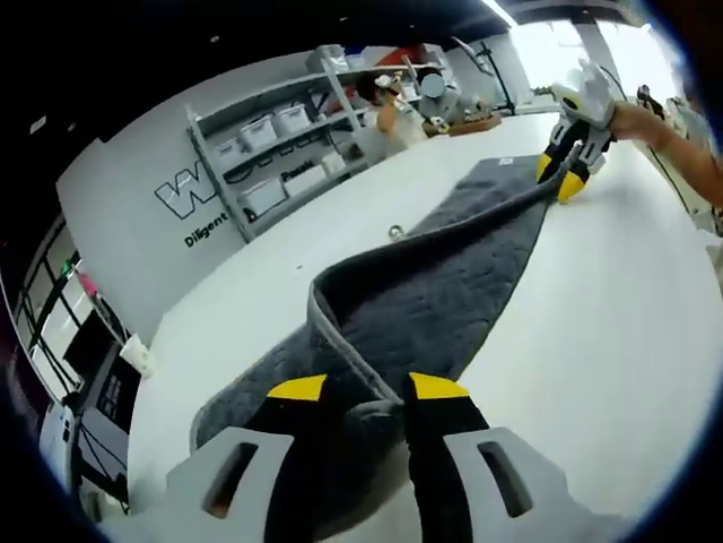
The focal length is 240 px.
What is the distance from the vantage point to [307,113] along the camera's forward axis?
2.50m

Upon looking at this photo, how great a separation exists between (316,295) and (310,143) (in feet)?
9.76

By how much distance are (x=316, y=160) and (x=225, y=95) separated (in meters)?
1.48

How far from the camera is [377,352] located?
0.17 m

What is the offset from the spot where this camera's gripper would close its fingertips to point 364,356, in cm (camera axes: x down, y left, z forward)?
(1.4, -0.1, 4.8)

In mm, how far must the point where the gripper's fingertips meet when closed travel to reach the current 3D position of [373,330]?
70

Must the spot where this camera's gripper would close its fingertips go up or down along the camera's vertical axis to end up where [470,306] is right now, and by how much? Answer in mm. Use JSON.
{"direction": "up", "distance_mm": 24}

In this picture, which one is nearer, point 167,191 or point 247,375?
point 247,375

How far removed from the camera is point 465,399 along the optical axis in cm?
8.0

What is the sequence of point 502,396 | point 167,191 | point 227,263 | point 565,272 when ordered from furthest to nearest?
1. point 167,191
2. point 227,263
3. point 565,272
4. point 502,396

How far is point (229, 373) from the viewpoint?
0.785 feet

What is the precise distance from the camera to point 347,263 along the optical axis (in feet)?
0.73

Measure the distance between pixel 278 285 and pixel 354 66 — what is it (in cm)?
312.4

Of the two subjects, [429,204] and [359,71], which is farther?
[359,71]

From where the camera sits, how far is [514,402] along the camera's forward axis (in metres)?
0.10

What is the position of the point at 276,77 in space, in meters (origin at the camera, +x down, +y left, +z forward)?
(-2.438, 1.134, 2.115)

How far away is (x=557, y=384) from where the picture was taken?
97 mm

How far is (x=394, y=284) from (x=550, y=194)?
0.27 metres

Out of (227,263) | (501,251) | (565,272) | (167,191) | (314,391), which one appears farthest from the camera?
(167,191)

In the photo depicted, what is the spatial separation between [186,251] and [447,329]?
2.61m

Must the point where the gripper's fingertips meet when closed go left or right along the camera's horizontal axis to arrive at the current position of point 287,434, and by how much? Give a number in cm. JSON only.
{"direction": "left", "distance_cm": 2.3}

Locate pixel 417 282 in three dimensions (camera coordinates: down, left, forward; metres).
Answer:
(0.010, -0.048, 0.220)

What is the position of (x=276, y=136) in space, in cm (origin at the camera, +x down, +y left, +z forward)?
(-132.6, 88.5, 196.6)

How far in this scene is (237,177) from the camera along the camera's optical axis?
2170 mm

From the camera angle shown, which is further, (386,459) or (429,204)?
(429,204)

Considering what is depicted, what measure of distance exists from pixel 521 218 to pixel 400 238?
168 millimetres

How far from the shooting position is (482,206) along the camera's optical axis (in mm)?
289
